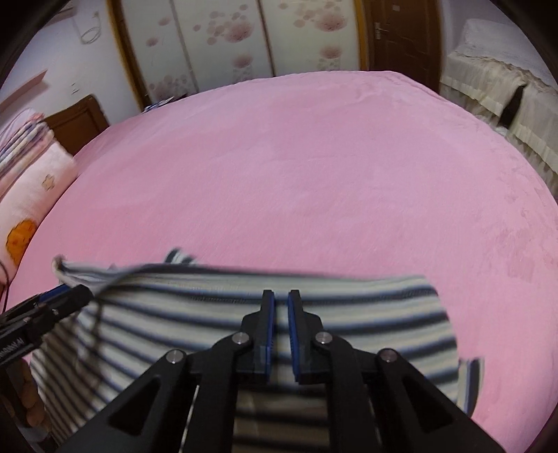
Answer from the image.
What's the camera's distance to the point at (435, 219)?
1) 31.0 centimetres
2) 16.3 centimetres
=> 2)
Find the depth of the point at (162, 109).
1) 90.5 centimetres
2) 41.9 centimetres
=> 1)
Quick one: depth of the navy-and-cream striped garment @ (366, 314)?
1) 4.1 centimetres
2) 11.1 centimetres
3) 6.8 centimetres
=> 2)
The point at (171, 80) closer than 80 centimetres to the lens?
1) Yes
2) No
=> 2)
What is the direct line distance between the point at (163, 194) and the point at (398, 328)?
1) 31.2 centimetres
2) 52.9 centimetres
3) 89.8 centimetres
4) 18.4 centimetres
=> 1)
